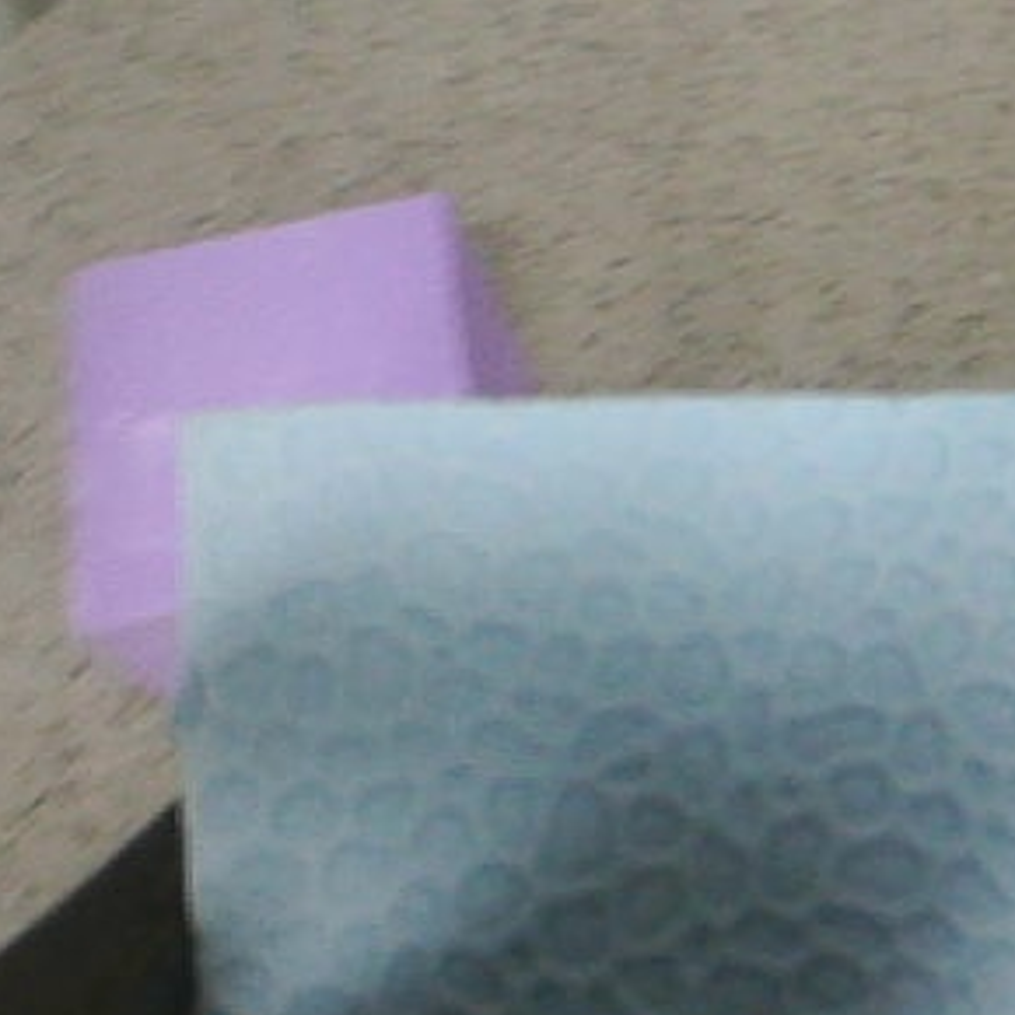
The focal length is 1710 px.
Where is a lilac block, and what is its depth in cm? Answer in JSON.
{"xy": [369, 302], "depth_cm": 25.5}
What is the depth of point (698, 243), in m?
0.32
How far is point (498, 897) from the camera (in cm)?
9.1
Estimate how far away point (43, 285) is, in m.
0.33
